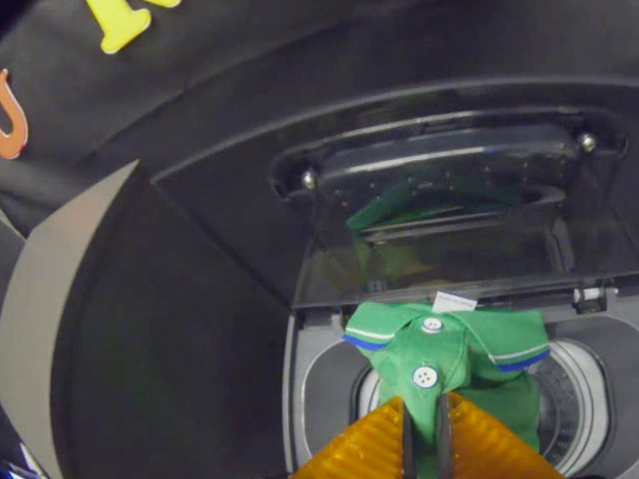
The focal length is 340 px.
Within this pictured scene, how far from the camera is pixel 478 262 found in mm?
233

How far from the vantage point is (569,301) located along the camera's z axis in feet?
0.79

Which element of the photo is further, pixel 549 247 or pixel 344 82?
pixel 344 82

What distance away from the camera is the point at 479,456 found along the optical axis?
0.07m

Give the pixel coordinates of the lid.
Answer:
[463, 195]

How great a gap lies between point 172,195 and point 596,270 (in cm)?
33.3

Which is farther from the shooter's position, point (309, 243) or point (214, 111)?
point (214, 111)

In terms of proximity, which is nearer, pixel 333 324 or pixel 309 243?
pixel 309 243

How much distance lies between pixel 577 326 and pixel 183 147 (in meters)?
0.77

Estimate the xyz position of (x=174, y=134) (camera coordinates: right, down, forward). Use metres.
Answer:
(-0.328, -0.252, 0.646)

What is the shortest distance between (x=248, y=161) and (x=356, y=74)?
1.437 ft

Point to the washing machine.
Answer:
(635, 393)

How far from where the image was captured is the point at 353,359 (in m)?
0.34

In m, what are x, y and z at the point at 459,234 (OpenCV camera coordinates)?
(0.091, -0.004, 0.210)

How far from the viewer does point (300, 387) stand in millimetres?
311

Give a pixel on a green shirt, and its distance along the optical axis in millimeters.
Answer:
[447, 354], 120 millimeters

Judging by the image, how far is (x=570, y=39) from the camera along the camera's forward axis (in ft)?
1.16

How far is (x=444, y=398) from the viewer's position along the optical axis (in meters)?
0.11

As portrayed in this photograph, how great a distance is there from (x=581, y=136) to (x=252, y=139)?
0.17m

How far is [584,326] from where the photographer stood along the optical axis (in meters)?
0.23
